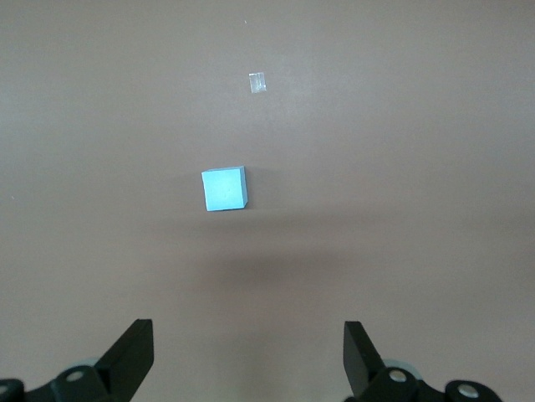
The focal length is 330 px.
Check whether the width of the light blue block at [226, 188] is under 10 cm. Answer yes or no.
yes
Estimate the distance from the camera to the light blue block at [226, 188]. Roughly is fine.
approx. 50 cm
